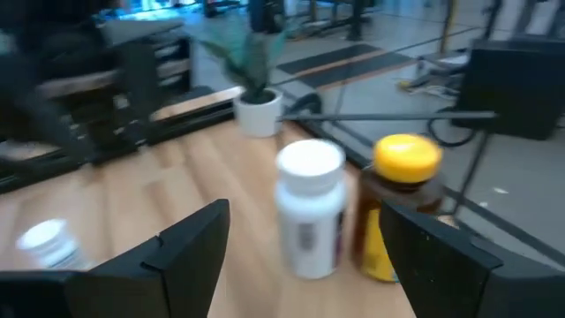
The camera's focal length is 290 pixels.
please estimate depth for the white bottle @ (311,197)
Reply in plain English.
The estimated depth of the white bottle @ (311,197) from the camera is 231 mm.

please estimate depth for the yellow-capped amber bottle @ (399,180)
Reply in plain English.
The estimated depth of the yellow-capped amber bottle @ (399,180) from the camera is 218 mm.

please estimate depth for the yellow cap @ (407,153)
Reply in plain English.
The estimated depth of the yellow cap @ (407,153) from the camera is 218 mm.

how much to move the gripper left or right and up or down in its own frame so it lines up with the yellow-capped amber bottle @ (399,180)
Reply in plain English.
The sideways and vertical offset from the gripper's axis to the yellow-capped amber bottle @ (399,180) is 80 mm right and 35 mm down.

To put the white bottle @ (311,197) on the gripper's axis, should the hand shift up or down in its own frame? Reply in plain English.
In the gripper's frame, pointing straight at the white bottle @ (311,197) requires the gripper to move down.

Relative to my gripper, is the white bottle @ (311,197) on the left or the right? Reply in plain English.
Compared with the jaws, the white bottle @ (311,197) is off to the right.

